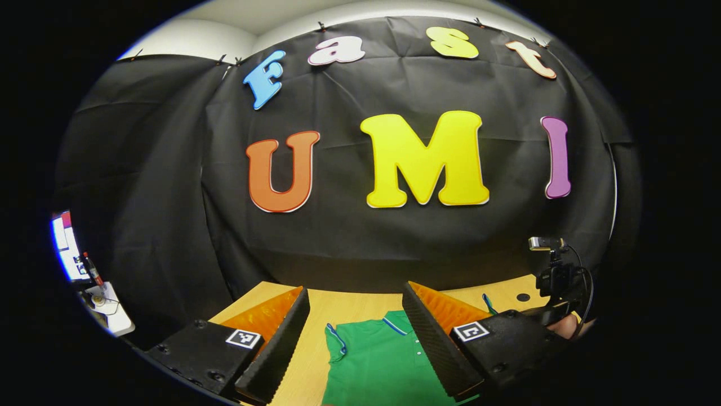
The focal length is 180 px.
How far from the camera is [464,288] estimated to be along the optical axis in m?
0.48

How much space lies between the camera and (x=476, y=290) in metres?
0.45

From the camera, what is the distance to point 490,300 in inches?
15.16
